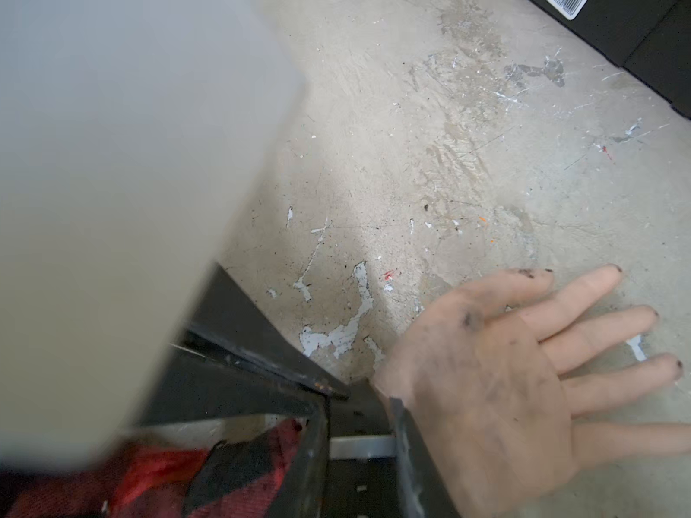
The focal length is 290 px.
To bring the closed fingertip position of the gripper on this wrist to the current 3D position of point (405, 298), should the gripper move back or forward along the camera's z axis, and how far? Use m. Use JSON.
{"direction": "forward", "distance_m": 0.098}

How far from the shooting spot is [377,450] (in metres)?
0.088

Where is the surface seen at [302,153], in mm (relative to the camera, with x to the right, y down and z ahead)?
(-33, -79, 234)

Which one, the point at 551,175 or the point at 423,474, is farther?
the point at 551,175

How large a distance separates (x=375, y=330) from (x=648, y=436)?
14.2 cm

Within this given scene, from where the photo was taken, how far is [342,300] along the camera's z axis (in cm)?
19.3

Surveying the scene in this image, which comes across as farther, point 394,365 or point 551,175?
point 551,175

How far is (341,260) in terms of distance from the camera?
0.203m

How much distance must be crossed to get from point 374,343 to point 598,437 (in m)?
0.116

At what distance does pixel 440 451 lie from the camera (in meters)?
0.112

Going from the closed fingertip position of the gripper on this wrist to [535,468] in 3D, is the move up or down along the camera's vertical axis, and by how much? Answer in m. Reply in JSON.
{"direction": "down", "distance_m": 0.031}

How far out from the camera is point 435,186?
0.222 meters

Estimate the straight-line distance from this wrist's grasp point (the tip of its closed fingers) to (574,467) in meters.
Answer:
0.109

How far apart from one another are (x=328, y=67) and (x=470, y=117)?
0.442 feet

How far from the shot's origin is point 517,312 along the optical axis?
0.493 ft

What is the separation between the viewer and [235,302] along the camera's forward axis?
8.7cm

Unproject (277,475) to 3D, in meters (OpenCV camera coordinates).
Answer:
(-0.025, 0.073, 0.107)

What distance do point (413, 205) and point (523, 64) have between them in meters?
0.185

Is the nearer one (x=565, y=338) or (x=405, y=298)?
(x=565, y=338)

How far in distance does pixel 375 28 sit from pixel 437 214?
19.8 centimetres

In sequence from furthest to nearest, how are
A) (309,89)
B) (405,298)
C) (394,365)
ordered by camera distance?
(309,89)
(405,298)
(394,365)

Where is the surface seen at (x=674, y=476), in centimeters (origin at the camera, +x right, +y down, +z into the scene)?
(18.6, 11.5, 15.6)

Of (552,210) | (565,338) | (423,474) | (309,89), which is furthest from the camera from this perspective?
(309,89)

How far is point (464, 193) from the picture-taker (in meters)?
0.220

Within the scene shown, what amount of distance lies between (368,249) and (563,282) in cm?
13.7

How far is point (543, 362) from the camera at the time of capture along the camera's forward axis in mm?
139

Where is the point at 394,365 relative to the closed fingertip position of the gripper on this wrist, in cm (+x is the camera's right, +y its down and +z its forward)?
(1.7, -0.8, 2.9)
